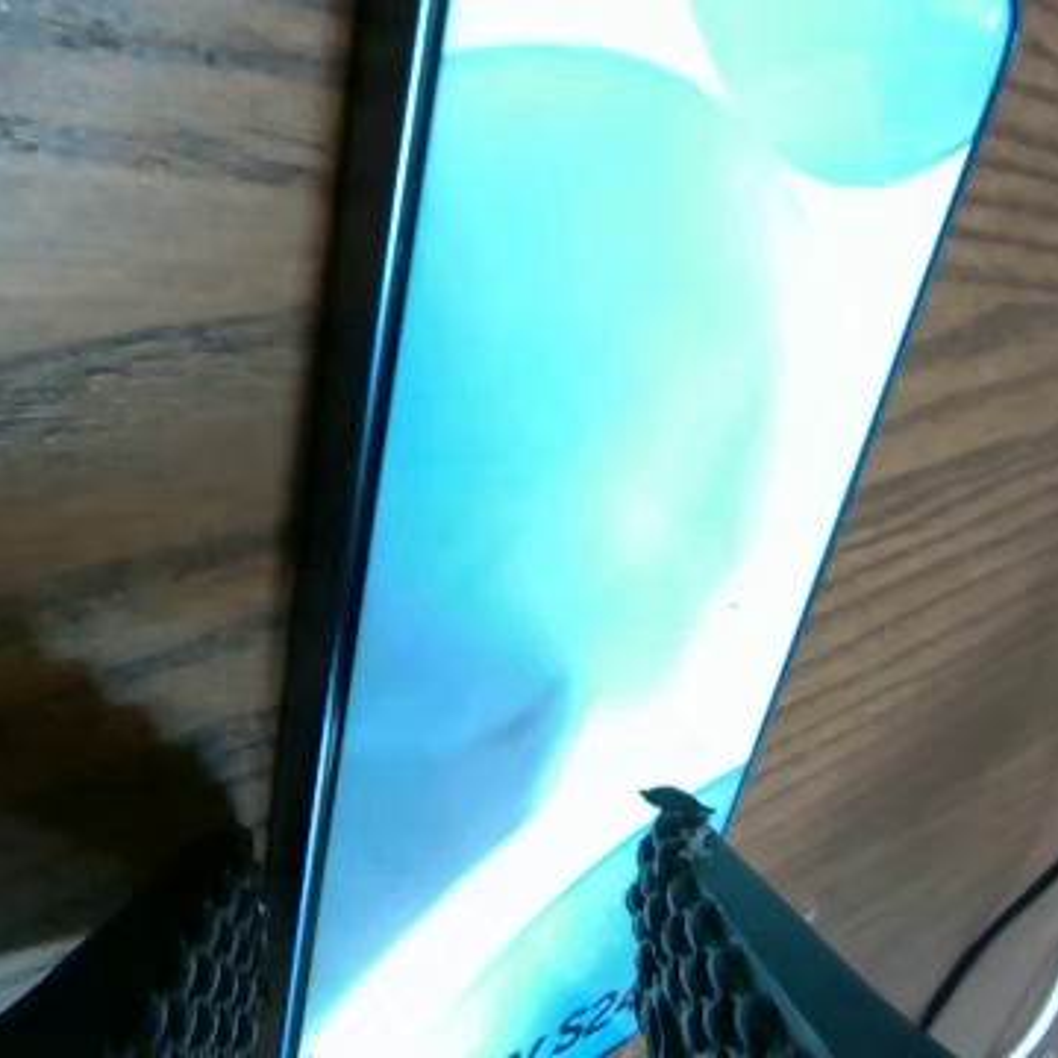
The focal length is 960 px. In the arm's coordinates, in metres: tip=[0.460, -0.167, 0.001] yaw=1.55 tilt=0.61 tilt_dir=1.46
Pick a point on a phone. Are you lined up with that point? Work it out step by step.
Phone: at (653, 177)
Where the gripper would land if it went straight down: (381, 839)
Error right in the picture ≈ 0.028 m
Error up in the picture ≈ 0.064 m
Picture right, in the arm's axes = (cos(yaw), sin(yaw)) = (cos(1.55), sin(1.55)) = (0.021, 1.000)
Picture up, in the arm's axes = (-sin(yaw), cos(yaw)) = (-1.000, 0.021)
Move = error right × picture right + error up × picture up = 0.028 × (0.021, 1.000) + 0.064 × (-1.000, 0.021) = (-0.063, 0.029) m
Target = tip + move = (0.460, -0.167) + (-0.063, 0.029) = (0.397, -0.138) m
Distance to move = √((-0.063)² + 0.029²) = 0.069 m
Lined up (within 0.02 m)? 0.069 ≥ 0.02, so no
